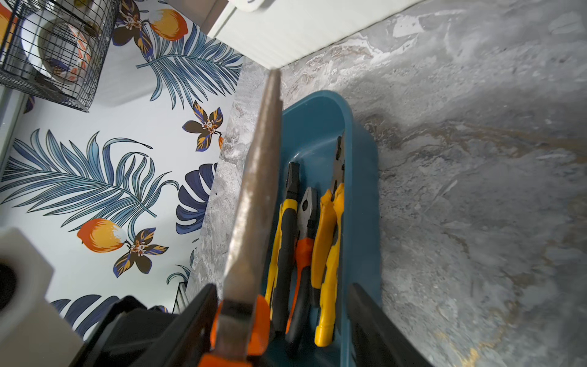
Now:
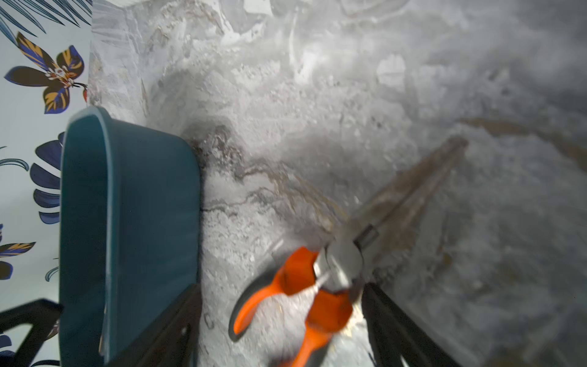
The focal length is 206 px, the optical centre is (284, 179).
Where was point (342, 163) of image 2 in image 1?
[522, 100]
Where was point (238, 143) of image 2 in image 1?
[393, 121]
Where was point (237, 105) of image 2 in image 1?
[390, 97]
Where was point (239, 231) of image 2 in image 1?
[399, 188]
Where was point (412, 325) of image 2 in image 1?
on the gripper
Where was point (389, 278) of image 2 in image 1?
moved
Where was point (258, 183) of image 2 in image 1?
[420, 143]
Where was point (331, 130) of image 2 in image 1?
[504, 81]
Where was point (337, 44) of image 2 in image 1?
[497, 26]
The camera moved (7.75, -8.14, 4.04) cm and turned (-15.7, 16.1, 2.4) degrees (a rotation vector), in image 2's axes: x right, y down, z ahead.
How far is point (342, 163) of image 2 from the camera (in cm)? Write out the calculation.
Same point in image 1: (522, 100)
Lens distortion: small
Corrected for the turn = (522, 100) rotated by (15.7, -16.1, -2.4) degrees = (435, 47)
Disparity in y = 47 - 163 = -116 px
Pixels from centre = 47 - 179 = -132 px
Depth = (focal length × move down - pixels from centre × move ahead) / disparity = (206 × (-8.14) - (-132) × 4.04) / (-116) = (-1676.84 - (-533.28)) / (-116) = -1143.56 / (-116) = 9.9 cm
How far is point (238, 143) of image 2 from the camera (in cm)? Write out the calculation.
Same point in image 1: (393, 121)
Lens distortion: small
Corrected for the turn = (393, 121) rotated by (15.7, -16.1, -2.4) degrees = (331, 60)
Disparity in x = 331 - 238 = 93 px
Pixels from centre = 331 - 284 = 47 px
Depth = (focal length × move right - pixels from centre × move ahead) / disparity = (206 × 7.75 - 47 × 4.04) / 93 = (1596.5 - 189.88) / 93 = 1406.62 / 93 = 15.1 cm
